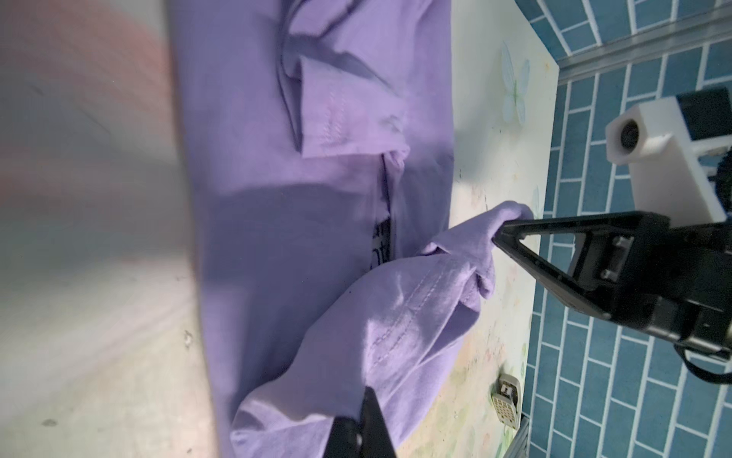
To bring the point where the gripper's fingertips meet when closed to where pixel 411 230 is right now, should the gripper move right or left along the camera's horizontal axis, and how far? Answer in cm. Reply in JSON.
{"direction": "right", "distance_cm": 3.9}

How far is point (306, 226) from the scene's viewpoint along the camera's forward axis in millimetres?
141

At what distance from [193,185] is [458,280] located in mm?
140

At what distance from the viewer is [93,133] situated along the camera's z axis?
94 mm

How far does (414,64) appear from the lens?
0.17 m

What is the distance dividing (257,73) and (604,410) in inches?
31.09

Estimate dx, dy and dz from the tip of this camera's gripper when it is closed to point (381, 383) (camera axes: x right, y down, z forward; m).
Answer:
(0.013, 0.017, 0.041)

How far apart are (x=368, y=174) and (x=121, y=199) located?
4.77 inches

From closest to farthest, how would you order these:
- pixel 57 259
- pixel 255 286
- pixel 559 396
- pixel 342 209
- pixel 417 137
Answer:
pixel 57 259, pixel 255 286, pixel 342 209, pixel 417 137, pixel 559 396

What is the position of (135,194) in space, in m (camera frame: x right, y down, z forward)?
(-0.090, -0.019, 0.103)

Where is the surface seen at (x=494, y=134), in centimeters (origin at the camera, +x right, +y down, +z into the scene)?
(17.8, -13.5, 33.2)

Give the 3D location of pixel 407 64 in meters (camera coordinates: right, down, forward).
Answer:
(0.032, -0.111, 0.168)

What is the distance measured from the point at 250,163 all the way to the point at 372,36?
0.315ft

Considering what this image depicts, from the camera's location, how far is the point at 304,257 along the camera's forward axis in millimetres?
143

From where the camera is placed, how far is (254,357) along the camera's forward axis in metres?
0.14

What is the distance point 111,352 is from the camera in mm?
105

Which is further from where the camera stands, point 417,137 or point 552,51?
point 552,51

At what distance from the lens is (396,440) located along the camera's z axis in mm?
180

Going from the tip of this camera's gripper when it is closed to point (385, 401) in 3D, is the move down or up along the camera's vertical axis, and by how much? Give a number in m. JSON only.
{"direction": "down", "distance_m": 0.029}

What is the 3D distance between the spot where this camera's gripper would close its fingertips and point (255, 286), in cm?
7.1

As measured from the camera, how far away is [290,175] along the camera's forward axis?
0.431 feet

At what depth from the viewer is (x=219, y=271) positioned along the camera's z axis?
0.401 ft

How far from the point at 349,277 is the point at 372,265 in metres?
0.02

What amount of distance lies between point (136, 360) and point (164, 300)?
0.03 metres

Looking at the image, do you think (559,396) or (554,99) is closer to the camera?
(554,99)

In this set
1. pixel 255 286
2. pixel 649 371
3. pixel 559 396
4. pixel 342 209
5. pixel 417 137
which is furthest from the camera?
pixel 559 396

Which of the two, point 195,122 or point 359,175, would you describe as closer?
point 195,122
